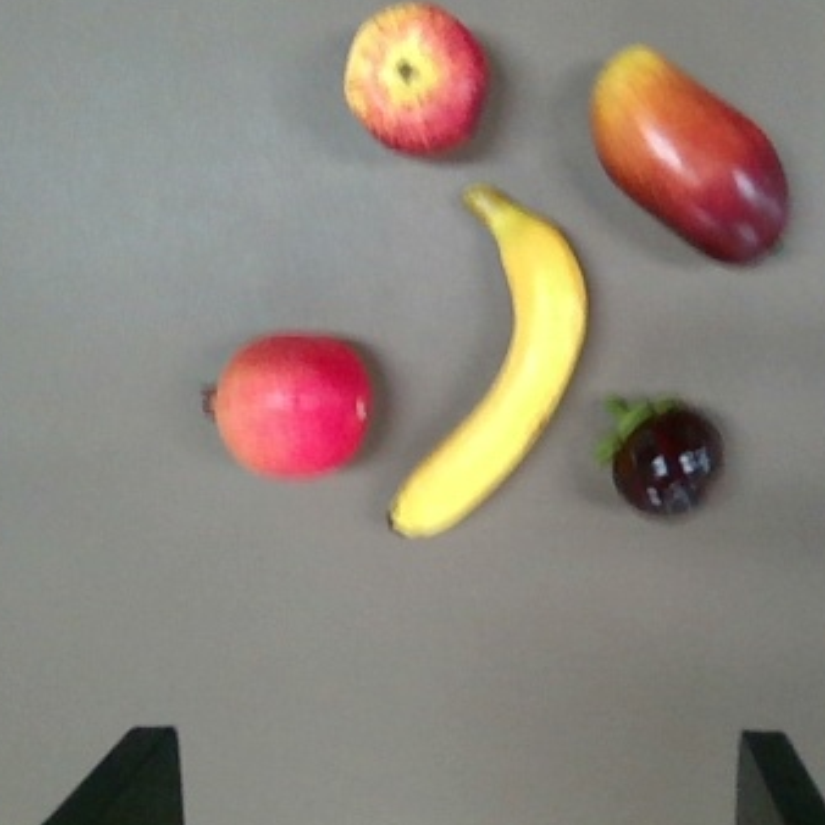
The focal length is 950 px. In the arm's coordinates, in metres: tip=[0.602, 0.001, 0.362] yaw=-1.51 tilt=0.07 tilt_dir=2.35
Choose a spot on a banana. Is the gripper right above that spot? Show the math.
Banana: at (486, 447)
Spot straight below the gripper: (533, 445)
Error right in the image ≈ -0.023 m
Error up in the image ≈ 0.005 m
Image right, in the arm's axes = (cos(yaw), sin(yaw)) = (cos(-1.51), sin(-1.51)) = (0.061, -0.998)
Image up, in the arm's axes = (-sin(yaw), cos(yaw)) = (0.998, 0.061)
Move = error right × image right + error up × image up = -0.023 × (0.061, -0.998) + 0.005 × (0.998, 0.061) = (0.004, 0.023) m
Target = tip + move = (0.602, 0.001) + (0.004, 0.023) = (0.606, 0.024) m
Distance to move = √(0.004² + 0.023²) = 0.023 m
Lined up (within 0.02 m)? 0.023 ≥ 0.02, so no
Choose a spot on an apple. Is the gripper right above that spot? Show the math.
Apple: at (416, 84)
Spot straight below the gripper: (533, 445)
Error right in the image ≈ -0.049 m
Error up in the image ≈ 0.183 m
Image right, in the arm's axes = (cos(yaw), sin(yaw)) = (cos(-1.51), sin(-1.51)) = (0.061, -0.998)
Image up, in the arm's axes = (-sin(yaw), cos(yaw)) = (0.998, 0.061)
Move = error right × image right + error up × image up = -0.049 × (0.061, -0.998) + 0.183 × (0.998, 0.061) = (0.180, 0.060) m
Target = tip + move = (0.602, 0.001) + (0.180, 0.060) = (0.782, 0.061) m
Distance to move = √(0.180² + 0.060²) = 0.190 m
Lined up (within 0.02 m)? 0.190 ≥ 0.02, so no
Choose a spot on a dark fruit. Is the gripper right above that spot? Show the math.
Dark fruit: at (665, 447)
Spot straight below the gripper: (533, 445)
Error right in the image ≈ 0.068 m
Error up in the image ≈ 0.006 m
Image right, in the arm's axes = (cos(yaw), sin(yaw)) = (cos(-1.51), sin(-1.51)) = (0.061, -0.998)
Image up, in the arm's axes = (-sin(yaw), cos(yaw)) = (0.998, 0.061)
Move = error right × image right + error up × image up = 0.068 × (0.061, -0.998) + 0.006 × (0.998, 0.061) = (0.010, -0.067) m
Target = tip + move = (0.602, 0.001) + (0.010, -0.067) = (0.612, -0.066) m
Distance to move = √(0.010² + (-0.067)²) = 0.068 m
Lined up (within 0.02 m)? 0.068 ≥ 0.02, so no
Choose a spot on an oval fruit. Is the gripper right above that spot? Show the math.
Oval fruit: at (682, 150)
Spot straight below the gripper: (533, 445)
Error right in the image ≈ 0.076 m
Error up in the image ≈ 0.151 m
Image right, in the arm's axes = (cos(yaw), sin(yaw)) = (cos(-1.51), sin(-1.51)) = (0.061, -0.998)
Image up, in the arm's axes = (-sin(yaw), cos(yaw)) = (0.998, 0.061)
Move = error right × image right + error up × image up = 0.076 × (0.061, -0.998) + 0.151 × (0.998, 0.061) = (0.155, -0.067) m
Target = tip + move = (0.602, 0.001) + (0.155, -0.067) = (0.757, -0.066) m
Distance to move = √(0.155² + (-0.067)²) = 0.169 m
Lined up (within 0.02 m)? 0.169 ≥ 0.02, so no
